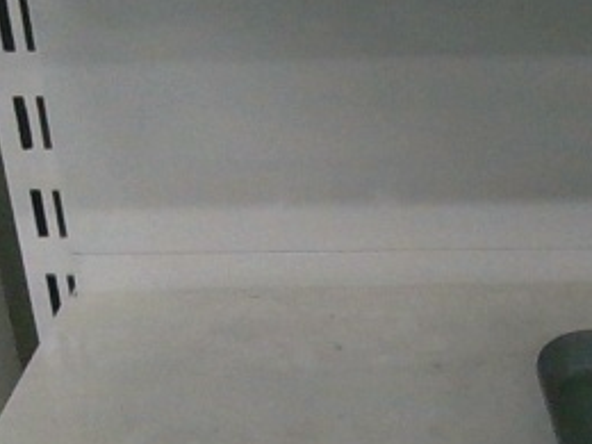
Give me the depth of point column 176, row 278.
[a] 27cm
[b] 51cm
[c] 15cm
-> b
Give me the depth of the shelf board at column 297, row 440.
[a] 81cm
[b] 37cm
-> b
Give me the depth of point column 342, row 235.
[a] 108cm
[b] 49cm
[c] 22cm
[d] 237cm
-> b
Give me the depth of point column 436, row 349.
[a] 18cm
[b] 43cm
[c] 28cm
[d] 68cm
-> b
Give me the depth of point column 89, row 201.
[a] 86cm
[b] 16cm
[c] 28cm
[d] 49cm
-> d
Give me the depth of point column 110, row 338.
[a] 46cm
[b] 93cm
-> a
